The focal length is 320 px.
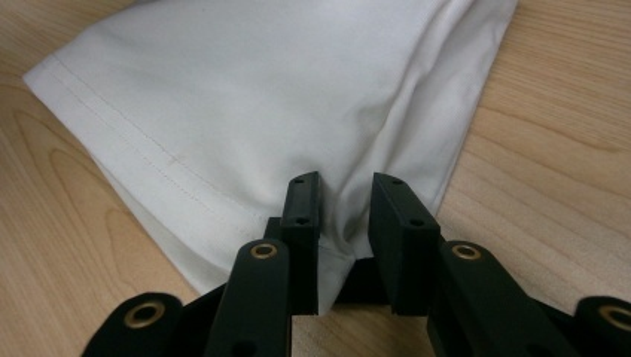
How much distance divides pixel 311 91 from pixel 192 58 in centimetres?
7.4

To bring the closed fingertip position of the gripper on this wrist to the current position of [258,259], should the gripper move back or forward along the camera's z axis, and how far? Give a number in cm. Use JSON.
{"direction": "back", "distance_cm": 4.7}

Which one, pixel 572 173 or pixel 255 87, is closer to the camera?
pixel 572 173

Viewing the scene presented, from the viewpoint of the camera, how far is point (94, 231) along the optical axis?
136 millimetres

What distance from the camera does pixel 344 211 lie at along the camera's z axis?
98 millimetres

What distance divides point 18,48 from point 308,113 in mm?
230

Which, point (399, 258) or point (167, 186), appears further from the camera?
point (167, 186)

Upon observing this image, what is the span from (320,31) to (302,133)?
0.199 ft

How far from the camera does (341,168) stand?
0.105m

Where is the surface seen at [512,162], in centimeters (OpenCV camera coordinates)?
(7.0, -0.5, 11.4)

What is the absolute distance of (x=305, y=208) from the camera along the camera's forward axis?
7.9 cm

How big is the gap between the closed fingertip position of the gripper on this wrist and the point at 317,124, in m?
0.029

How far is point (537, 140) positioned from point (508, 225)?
36 mm

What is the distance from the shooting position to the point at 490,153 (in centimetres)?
11.8

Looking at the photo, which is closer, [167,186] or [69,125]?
[167,186]

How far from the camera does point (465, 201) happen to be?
0.366 ft

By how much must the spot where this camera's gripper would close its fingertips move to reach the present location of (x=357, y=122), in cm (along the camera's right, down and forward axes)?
(0.6, -2.6, 0.2)

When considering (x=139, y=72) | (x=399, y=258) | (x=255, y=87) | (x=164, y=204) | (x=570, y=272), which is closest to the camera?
(x=399, y=258)

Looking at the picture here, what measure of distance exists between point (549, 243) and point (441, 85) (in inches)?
2.51

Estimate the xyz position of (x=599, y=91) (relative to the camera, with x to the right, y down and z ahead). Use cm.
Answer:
(10.7, -3.3, 12.1)

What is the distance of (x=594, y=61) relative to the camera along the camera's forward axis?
127 mm

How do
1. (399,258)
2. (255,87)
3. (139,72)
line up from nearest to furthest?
(399,258) < (255,87) < (139,72)

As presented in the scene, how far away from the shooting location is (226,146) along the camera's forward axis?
5.05 inches

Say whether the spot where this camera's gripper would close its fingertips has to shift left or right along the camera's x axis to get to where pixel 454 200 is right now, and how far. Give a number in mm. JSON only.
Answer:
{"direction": "right", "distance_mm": 40}

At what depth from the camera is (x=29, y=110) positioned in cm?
18.5

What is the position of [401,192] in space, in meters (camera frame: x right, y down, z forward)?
(0.023, 0.004, 0.085)

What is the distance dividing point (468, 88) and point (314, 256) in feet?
0.275
